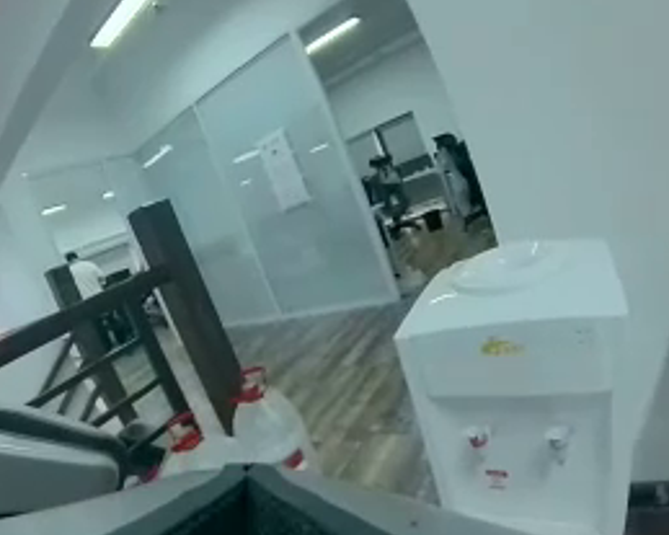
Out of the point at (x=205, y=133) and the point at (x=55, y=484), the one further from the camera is the point at (x=205, y=133).
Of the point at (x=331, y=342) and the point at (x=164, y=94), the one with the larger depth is the point at (x=164, y=94).
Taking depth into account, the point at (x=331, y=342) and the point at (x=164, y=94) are 2.9 metres apart.
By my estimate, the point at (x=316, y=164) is 3.3 metres from the camera.
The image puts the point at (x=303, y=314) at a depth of 3.8 metres.
